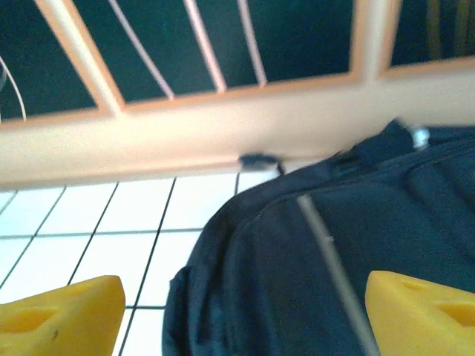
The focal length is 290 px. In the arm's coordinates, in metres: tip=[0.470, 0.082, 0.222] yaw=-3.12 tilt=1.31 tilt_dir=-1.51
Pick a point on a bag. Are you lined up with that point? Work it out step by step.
Bag: at (283, 252)
Spot straight below the gripper: below the image
Gap right in the image ~ 0.012 m
Gap up in the image ~ 0.110 m
Image right, in the arm's axes = (cos(yaw), sin(yaw)) = (cos(-3.12), sin(-3.12)) = (-1.000, -0.022)
Image up, in the arm's axes = (-sin(yaw), cos(yaw)) = (0.022, -1.000)
Move = gap right * image right + gap up * image up = 0.012 * (-1.000, -0.022) + 0.110 * (0.022, -1.000) = (-0.010, -0.110) m
Goal = tip + move = (0.470, 0.082) + (-0.010, -0.110) = (0.460, -0.028) m
Length of the move = sqrt((-0.010)**2 + (-0.110)**2) = 0.110 m
Lined up (within 0.02 m)? 0.110 >= 0.02, so no
